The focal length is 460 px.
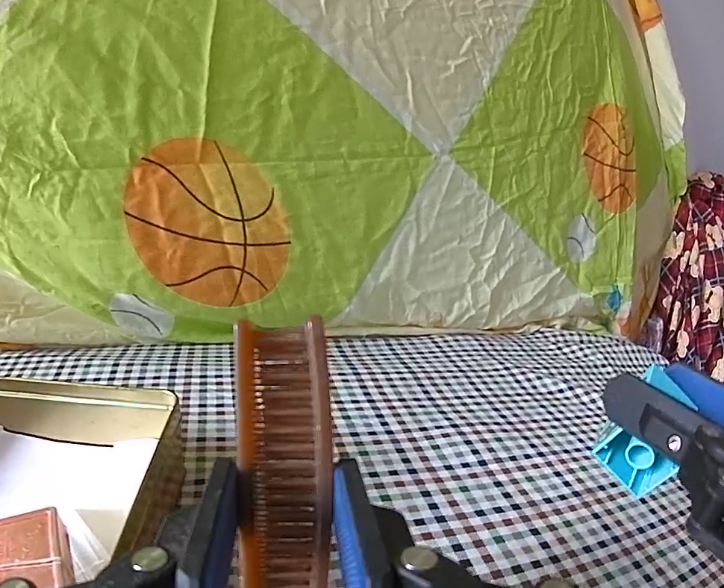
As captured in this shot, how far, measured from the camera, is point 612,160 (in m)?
0.567

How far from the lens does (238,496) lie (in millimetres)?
103

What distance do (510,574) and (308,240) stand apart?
331 mm

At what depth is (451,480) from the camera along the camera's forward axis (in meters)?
0.276

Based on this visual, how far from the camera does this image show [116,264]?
366mm

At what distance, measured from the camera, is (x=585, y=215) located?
57.4 centimetres

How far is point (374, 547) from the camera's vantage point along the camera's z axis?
0.246 ft

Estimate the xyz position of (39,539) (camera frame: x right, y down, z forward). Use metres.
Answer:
(-0.119, 0.090, 0.121)

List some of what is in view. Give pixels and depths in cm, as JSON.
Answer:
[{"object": "copper-coloured box", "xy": [18, 545], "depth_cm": 11.5}, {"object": "gold tin box", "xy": [59, 396], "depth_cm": 23.9}, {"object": "block", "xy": [634, 456], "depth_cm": 14.9}, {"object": "basketball-print sheet", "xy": [208, 146], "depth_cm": 37.1}, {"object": "brown plastic comb", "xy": [286, 445], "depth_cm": 11.1}]

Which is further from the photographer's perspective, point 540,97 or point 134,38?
point 540,97

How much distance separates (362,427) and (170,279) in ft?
0.707

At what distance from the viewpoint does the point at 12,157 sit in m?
0.297

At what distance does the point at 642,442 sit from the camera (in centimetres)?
13.0

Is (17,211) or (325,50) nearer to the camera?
(17,211)

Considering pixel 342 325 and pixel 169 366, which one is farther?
pixel 342 325

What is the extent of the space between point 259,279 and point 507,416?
0.841 feet

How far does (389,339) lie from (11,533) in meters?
0.424

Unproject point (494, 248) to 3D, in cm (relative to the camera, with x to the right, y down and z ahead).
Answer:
(15.7, -5.6, 52.4)
